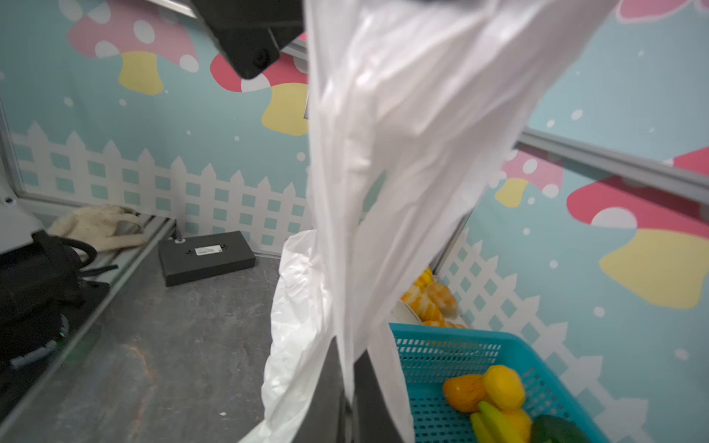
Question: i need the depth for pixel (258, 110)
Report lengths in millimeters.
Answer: 523 millimeters

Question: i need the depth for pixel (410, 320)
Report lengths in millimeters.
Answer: 521 millimeters

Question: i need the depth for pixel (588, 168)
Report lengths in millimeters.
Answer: 461 millimeters

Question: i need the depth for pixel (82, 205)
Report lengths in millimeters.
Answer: 546 millimeters

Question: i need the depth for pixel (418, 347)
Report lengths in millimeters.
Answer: 402 millimeters

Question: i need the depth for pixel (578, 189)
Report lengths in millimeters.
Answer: 469 millimeters

